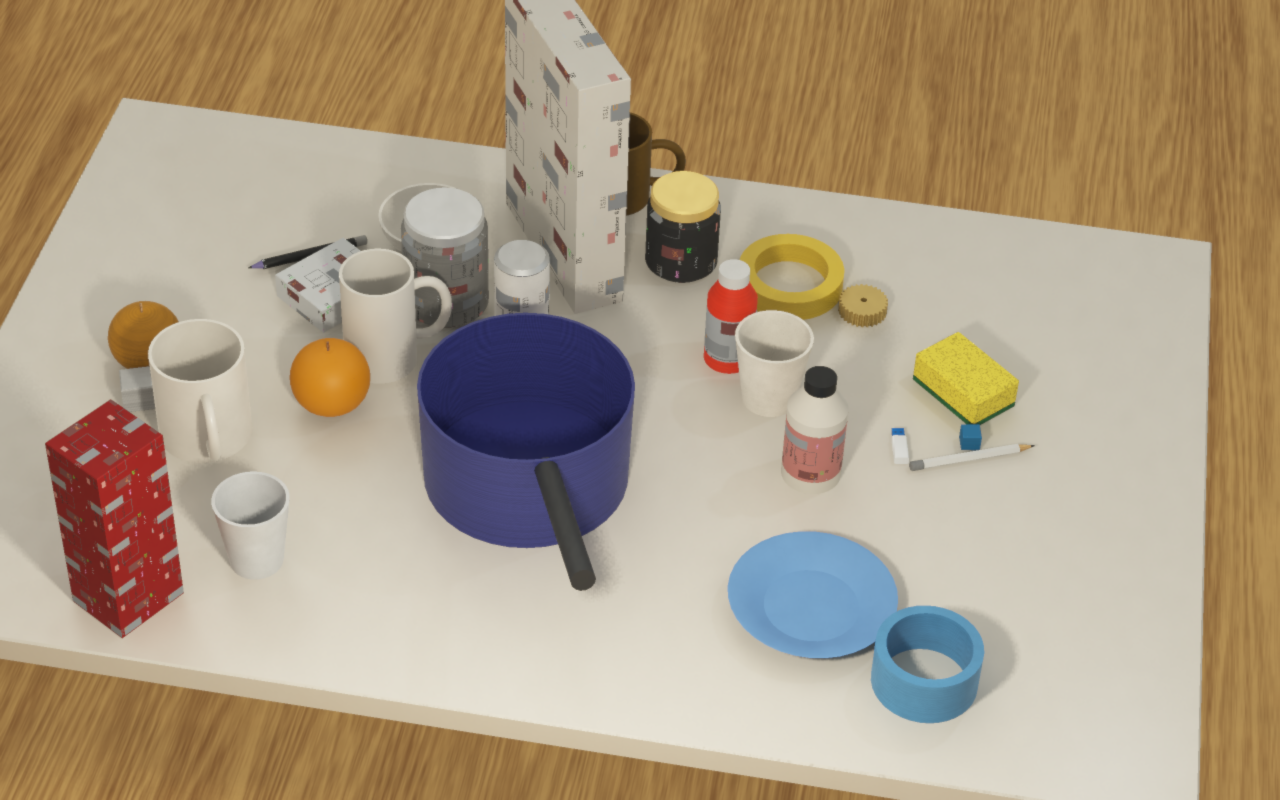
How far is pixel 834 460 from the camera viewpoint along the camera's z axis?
2438 millimetres

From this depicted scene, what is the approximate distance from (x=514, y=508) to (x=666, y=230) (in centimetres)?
40.2

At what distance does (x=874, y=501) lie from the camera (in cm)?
245.6

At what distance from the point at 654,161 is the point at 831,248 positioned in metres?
1.283

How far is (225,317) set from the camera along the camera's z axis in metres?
2.615

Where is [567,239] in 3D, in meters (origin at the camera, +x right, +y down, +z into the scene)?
(-0.072, -0.160, 2.591)

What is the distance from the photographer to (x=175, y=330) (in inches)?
96.59

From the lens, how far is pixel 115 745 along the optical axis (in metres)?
3.098

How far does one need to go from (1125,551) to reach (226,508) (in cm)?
82.8

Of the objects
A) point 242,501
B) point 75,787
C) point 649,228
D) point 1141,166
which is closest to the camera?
point 242,501

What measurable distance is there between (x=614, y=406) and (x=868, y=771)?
0.456 meters

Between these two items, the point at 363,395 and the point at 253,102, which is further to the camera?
the point at 253,102

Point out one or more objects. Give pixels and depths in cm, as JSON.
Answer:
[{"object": "pen", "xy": [301, 254], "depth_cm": 267.5}, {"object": "jar", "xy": [683, 227], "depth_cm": 261.9}]

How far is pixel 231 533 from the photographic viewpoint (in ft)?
7.580

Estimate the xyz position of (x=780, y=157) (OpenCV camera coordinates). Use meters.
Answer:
(0.213, -0.368, 3.955)

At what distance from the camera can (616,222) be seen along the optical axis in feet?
8.442

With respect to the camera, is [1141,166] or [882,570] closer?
[882,570]

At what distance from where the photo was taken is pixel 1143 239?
9.017 feet
